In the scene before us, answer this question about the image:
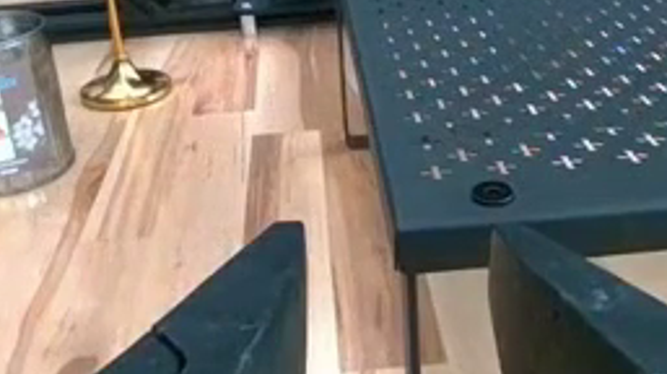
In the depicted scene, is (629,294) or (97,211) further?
(97,211)

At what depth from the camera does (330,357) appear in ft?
1.17

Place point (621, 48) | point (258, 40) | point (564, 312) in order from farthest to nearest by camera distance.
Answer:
point (258, 40) → point (621, 48) → point (564, 312)

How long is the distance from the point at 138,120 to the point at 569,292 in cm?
52.5

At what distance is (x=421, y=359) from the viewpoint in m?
0.35

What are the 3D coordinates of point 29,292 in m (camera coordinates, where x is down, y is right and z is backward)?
(0.050, -0.146, -0.410)

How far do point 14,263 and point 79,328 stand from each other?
0.07 m

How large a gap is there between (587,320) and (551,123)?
15.2 centimetres

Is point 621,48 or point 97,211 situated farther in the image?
point 97,211

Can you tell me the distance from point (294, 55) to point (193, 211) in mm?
239

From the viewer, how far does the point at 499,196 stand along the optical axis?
0.19m

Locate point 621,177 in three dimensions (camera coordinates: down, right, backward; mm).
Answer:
(-2, 67, -195)

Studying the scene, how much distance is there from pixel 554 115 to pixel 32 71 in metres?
0.35

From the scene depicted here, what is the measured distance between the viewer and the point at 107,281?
1.358 feet

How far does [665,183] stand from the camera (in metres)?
0.19

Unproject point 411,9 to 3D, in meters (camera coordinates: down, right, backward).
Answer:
(-0.068, 0.030, -0.319)

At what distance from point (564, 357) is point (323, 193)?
1.295 feet

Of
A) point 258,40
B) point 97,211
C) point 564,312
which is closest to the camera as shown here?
point 564,312

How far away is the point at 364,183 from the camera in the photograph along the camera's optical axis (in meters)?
0.48

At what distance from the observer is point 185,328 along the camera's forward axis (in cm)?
7.6

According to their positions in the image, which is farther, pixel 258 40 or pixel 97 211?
pixel 258 40

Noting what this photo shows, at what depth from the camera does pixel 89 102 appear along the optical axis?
1.990 ft

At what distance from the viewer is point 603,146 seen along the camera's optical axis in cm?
20.9
